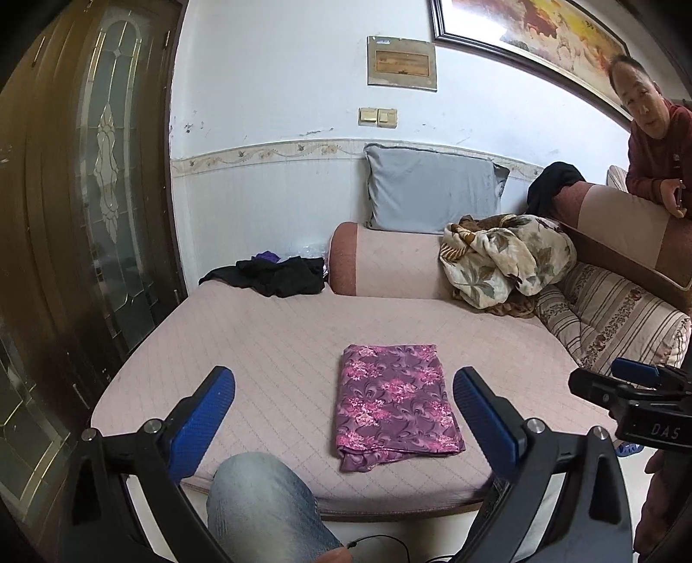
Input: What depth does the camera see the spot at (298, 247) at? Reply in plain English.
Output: It's roughly 117.5 centimeters from the lens.
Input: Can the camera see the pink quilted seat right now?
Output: yes
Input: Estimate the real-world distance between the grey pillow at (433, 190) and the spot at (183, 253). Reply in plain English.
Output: Best guess: 117.7 centimeters.
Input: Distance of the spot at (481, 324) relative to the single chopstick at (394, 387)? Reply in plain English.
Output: I can't spot any single chopstick.
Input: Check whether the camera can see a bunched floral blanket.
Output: yes
